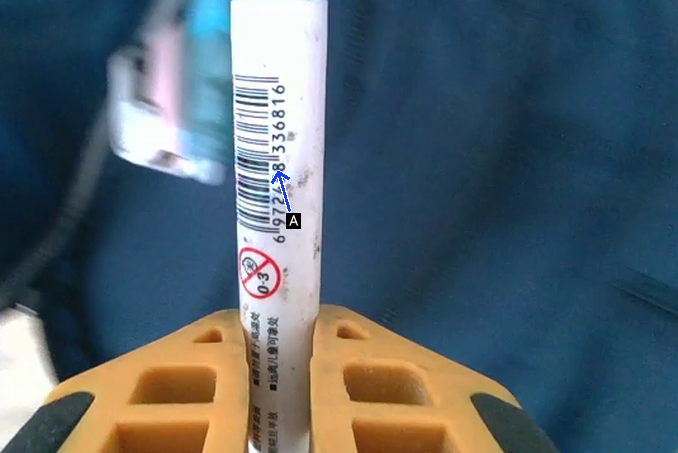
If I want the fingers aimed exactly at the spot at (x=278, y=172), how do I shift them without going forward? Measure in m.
left by 0.001, up by 0.038
